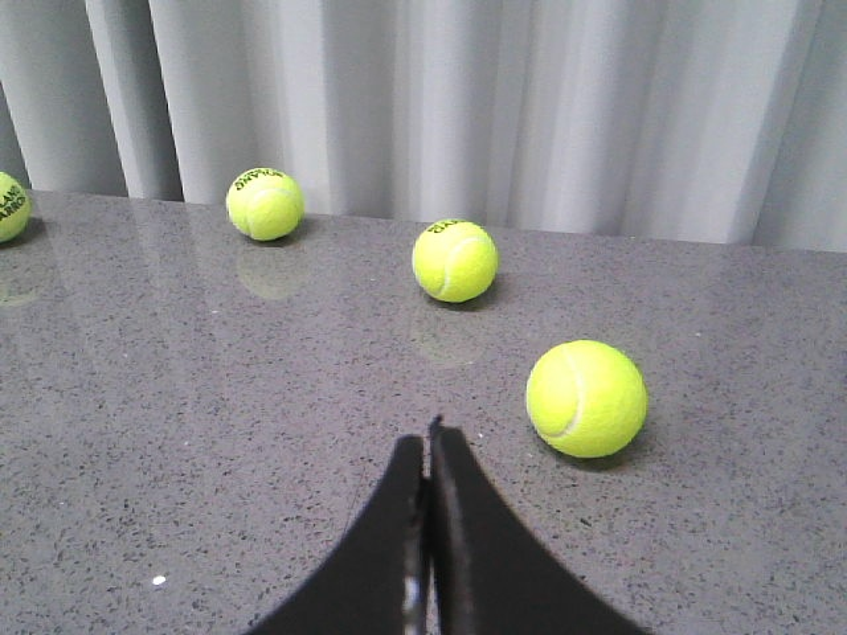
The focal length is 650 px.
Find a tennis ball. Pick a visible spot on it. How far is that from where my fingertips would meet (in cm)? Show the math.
Where the fingertips would meet: at (436, 480), depth ≈ 11.7 cm
Tennis ball: at (586, 390), depth ≈ 35.3 cm
Ahead = object depth − fingertip depth = 35.3 − 11.7 = 23.6 cm
Right of the fingertips ≈ 8.8 cm
Down from the fingertips ≈ 1.6 cm
Total distance = √(ahead² + right² + down²) = √(23.6² + 8.8² + 1.6²) = 25.2 cm
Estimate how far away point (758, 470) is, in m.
0.378
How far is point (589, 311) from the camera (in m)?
0.521
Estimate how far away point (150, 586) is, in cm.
30.8
